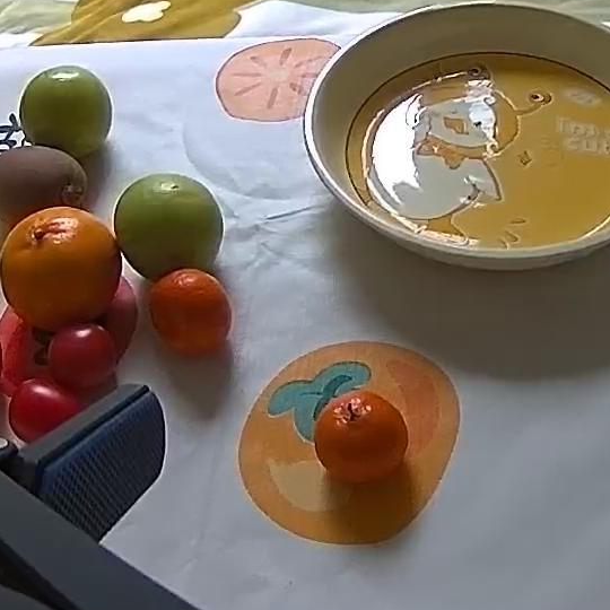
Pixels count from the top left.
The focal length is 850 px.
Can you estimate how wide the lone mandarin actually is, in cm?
Roughly 3.8 centimetres

